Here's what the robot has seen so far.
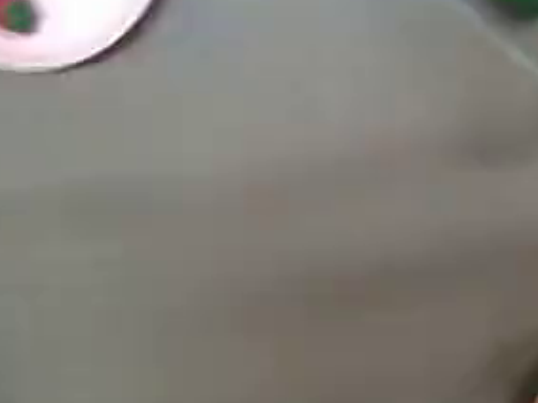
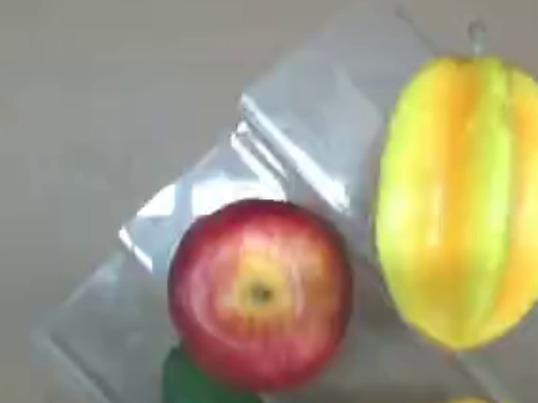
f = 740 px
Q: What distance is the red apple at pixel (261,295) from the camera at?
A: about 0.282m
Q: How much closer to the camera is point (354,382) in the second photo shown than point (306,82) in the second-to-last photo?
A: 0.116m
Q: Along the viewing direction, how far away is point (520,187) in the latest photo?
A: about 0.238m
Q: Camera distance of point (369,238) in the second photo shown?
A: about 0.299m
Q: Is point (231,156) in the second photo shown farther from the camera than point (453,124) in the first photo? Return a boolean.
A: false
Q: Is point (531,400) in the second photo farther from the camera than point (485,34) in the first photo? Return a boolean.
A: false
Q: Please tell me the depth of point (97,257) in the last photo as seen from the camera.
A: about 0.445m
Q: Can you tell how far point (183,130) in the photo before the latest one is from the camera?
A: about 0.571m
